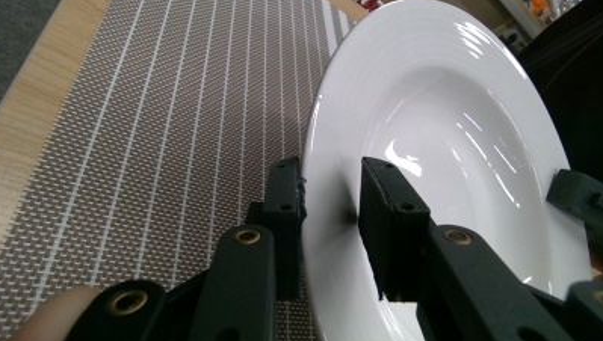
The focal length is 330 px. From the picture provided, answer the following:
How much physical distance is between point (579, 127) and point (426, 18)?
4.408 ft

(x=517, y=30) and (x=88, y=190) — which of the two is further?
(x=517, y=30)

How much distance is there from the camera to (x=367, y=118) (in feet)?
0.423

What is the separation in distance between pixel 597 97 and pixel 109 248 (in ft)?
5.048

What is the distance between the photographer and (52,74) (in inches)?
4.96

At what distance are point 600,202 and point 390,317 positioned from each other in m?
0.166

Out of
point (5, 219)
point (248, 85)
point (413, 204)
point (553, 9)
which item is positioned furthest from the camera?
point (553, 9)

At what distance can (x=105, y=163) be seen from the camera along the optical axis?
0.403 feet

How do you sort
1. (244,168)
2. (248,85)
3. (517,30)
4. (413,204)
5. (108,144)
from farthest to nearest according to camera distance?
(517,30), (248,85), (244,168), (108,144), (413,204)

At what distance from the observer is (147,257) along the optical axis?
118 millimetres

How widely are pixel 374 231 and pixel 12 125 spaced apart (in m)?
0.123

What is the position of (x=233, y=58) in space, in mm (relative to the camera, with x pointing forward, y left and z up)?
(194, 40, 67)

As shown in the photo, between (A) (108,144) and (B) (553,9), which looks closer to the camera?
(A) (108,144)

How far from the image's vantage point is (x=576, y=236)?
0.191 meters

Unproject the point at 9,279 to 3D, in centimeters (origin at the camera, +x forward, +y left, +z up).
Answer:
(9.3, 8.3, -3.1)

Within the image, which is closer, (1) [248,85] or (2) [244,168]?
(2) [244,168]

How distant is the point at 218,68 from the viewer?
7.19 inches

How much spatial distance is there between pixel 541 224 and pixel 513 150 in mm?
46

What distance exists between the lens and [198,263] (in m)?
0.128

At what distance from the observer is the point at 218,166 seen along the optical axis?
0.504 feet

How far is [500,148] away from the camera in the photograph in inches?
7.79

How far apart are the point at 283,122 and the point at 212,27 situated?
7.1 centimetres

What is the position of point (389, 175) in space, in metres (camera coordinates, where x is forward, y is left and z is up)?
(0.092, -0.024, -0.001)
